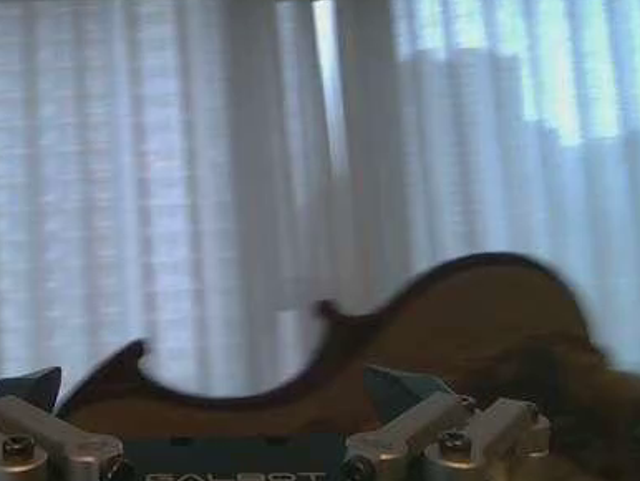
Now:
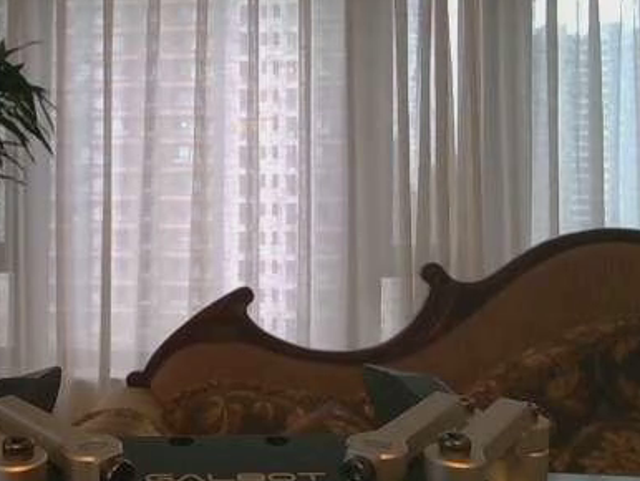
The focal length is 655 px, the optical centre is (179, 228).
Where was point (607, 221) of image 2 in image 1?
[479, 245]
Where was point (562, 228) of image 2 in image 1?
[440, 254]
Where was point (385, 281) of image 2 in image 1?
[281, 314]
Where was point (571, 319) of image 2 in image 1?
[457, 343]
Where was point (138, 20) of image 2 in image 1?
[15, 64]
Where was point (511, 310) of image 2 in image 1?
[401, 340]
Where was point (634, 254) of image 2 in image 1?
[507, 276]
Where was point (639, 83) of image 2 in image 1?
[496, 111]
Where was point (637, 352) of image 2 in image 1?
[518, 373]
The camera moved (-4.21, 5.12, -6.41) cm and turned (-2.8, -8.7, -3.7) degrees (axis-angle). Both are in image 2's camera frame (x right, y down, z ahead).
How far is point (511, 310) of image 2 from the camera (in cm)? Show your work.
Match in image 1: (401, 340)
Lens distortion: small
Corrected for the turn = (401, 340) rotated by (2.8, 8.7, 3.7) degrees = (509, 332)
Disparity in y = 332 - 310 = 22 px
Pixels from centre = 332 - 228 = 104 px
Depth = (focal length * move down - pixels from centre * move ahead) / disparity = (655 * 5.12 - 104 * (-6.41)) / 22 = (3353.6 - (-666.64)) / 22 = 4020.24 / 22 = 182.7 cm
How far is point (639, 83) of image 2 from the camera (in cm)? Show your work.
Match in image 1: (496, 111)
Lens distortion: small
Corrected for the turn = (496, 111) rotated by (2.8, 8.7, 3.7) degrees = (643, 91)
Disparity in y = 91 - 83 = 8 px, too small to triangulate
Estimated depth ~ 243.6 cm
